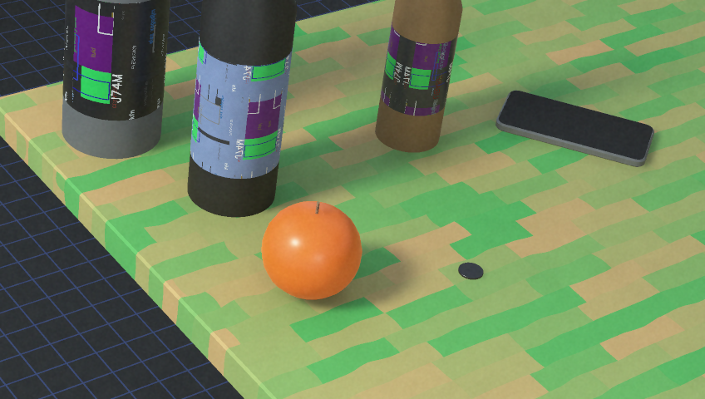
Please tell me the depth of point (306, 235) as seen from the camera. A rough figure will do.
I'd estimate 1.3 m.

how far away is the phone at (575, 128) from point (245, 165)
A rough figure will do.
About 0.4 m.

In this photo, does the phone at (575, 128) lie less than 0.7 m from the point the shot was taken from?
nope

